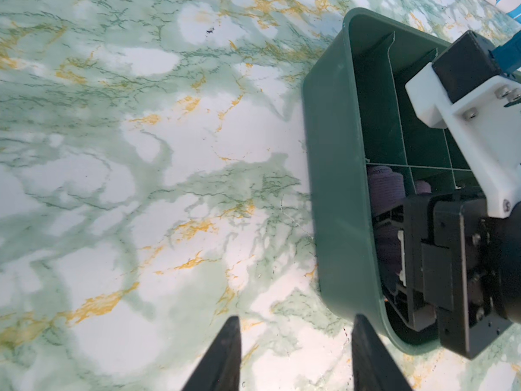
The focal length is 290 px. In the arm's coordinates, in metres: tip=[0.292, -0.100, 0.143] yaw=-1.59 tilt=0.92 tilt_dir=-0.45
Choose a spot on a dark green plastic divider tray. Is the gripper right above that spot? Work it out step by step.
Dark green plastic divider tray: pixel (376, 56)
Where the gripper would land: (201, 300)
Gap right in the picture ≈ 0.126 m
Gap up in the picture ≈ 0.192 m
Picture right, in the arm's axes = (cos(yaw), sin(yaw)) = (cos(-1.59), sin(-1.59)) = (-0.019, -1.000)
Picture up, in the arm's axes = (-sin(yaw), cos(yaw)) = (1.000, -0.019)
Move = gap right × picture right + gap up × picture up = 0.126 × (-0.019, -1.000) + 0.192 × (1.000, -0.019) = (0.190, -0.130) m
New position = tip + move = (0.292, -0.100) + (0.190, -0.130) = (0.482, -0.230) m
Length of the move = √(0.190² + (-0.130)²) = 0.230 m
Lined up (within 0.02 m)? 0.230 ≥ 0.02, so no
